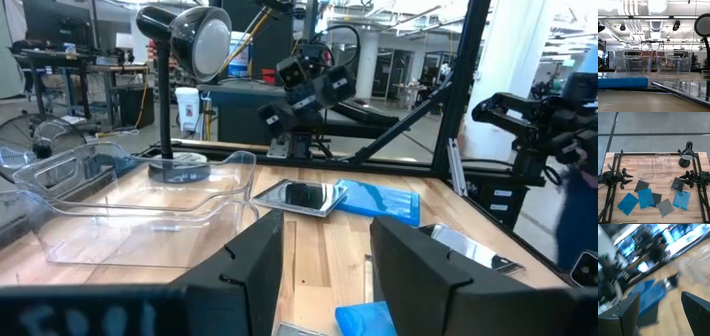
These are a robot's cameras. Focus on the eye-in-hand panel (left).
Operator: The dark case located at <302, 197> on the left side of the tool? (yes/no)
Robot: Yes.
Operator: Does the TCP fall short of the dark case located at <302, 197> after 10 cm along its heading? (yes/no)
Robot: Yes.
